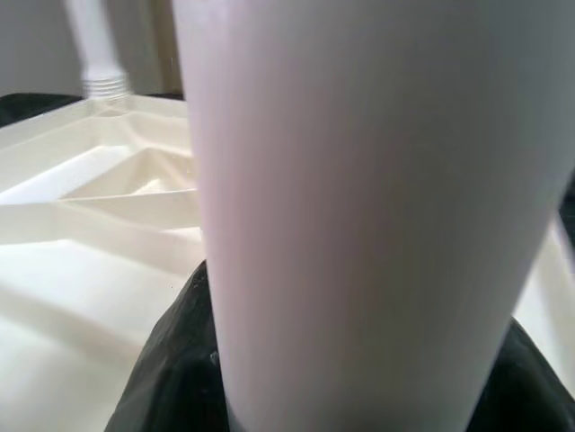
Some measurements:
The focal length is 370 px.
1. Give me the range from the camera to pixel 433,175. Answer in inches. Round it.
2 in
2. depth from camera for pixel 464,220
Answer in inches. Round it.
2 in
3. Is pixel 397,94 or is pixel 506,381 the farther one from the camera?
pixel 506,381
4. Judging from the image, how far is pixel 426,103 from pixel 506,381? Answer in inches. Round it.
2 in
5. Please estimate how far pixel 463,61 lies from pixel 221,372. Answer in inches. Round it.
2 in
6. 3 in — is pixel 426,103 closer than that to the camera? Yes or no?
yes
